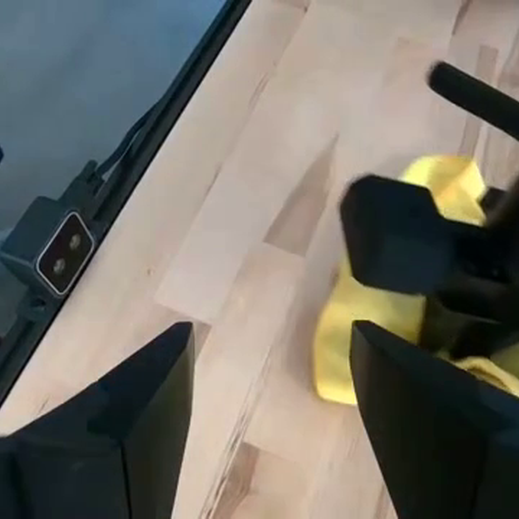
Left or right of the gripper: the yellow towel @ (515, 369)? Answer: Right
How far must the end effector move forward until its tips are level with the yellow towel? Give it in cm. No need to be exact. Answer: Approximately 9cm
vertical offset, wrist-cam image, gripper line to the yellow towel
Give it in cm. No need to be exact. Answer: 6cm down
